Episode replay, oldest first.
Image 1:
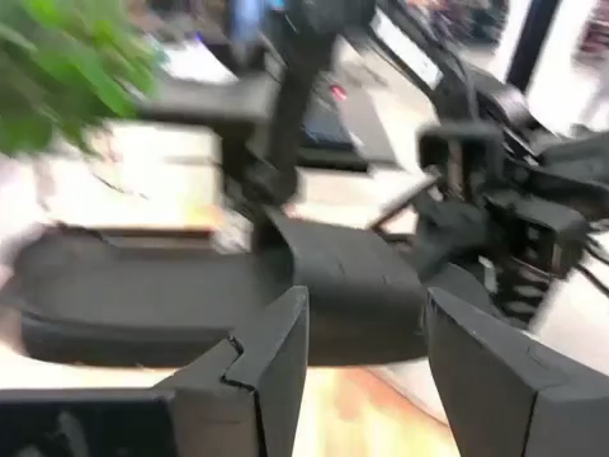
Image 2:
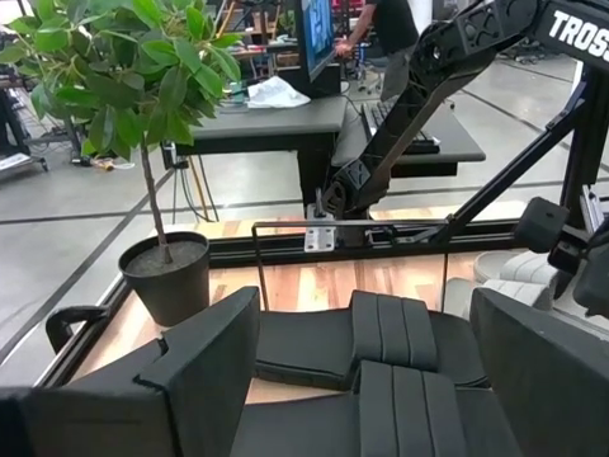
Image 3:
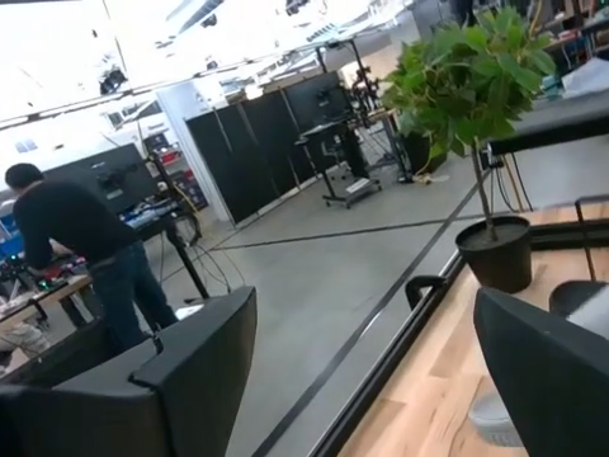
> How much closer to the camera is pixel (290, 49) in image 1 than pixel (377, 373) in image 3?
0.122 metres
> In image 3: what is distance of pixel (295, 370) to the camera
2.568 metres
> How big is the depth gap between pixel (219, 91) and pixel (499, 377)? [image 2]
0.331 metres
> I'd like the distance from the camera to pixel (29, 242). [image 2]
2.803 metres
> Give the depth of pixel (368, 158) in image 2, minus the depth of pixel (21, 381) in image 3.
-1.929 metres
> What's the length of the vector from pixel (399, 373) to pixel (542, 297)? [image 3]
0.253 metres
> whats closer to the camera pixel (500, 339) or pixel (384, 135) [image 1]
pixel (500, 339)
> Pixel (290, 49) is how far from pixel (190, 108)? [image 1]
0.507 metres
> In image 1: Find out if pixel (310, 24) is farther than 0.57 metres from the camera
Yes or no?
no
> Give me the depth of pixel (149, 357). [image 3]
0.069 metres
